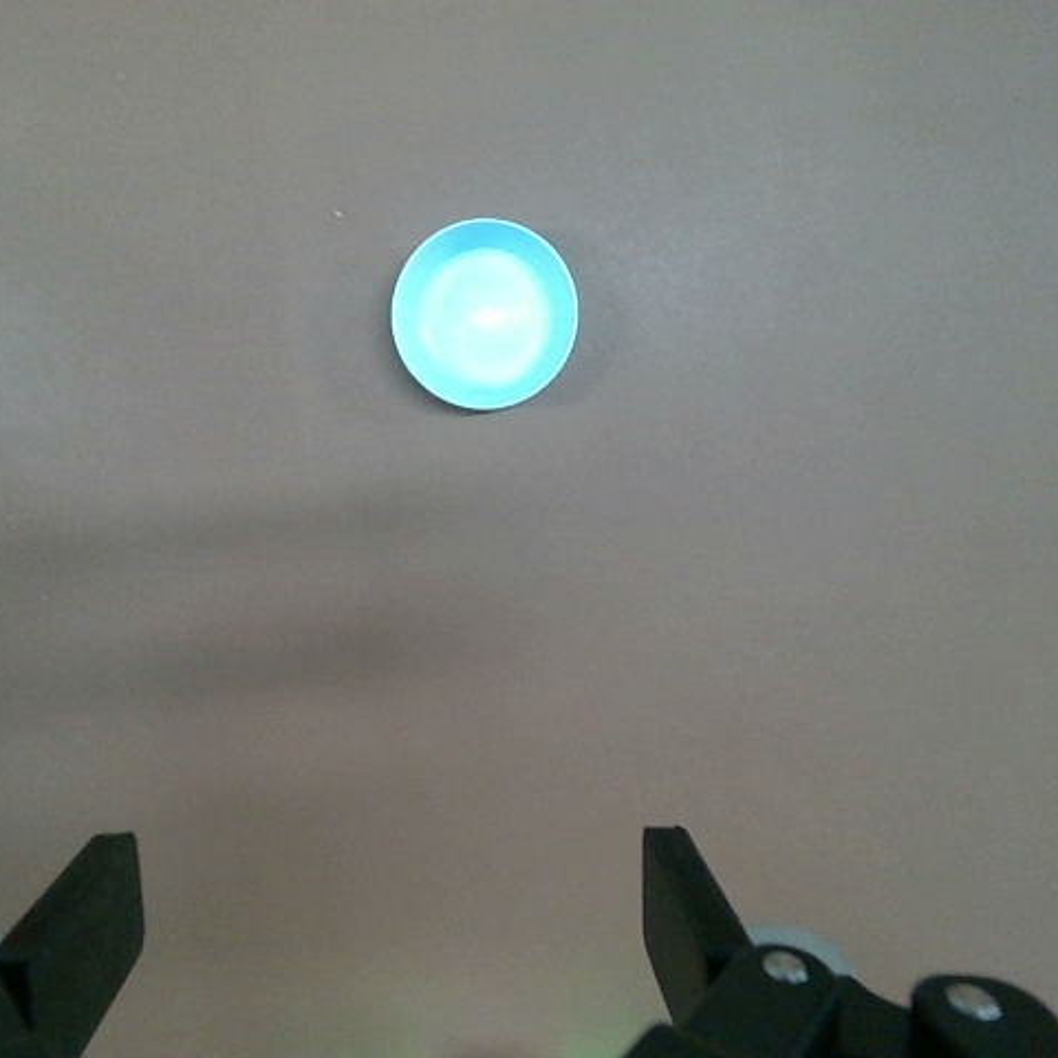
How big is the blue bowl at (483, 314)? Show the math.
Real size ≈ 12.5 cm
Edge pixels: (484, 219), (484, 408)
Apparent size = 408 - 219 = 189 px
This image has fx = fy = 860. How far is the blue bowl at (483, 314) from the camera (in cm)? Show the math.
Distance = focal length * real size / apparent size = 860 * 12.5 / 189 = 56.9 cm
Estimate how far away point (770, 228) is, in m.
0.570
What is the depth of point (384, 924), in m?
0.675
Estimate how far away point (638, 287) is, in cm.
58.1
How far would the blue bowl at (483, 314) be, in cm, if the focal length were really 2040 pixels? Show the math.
Distance = focal length * real size / apparent size = 2040 * 12.5 / 189 = 134.9 cm
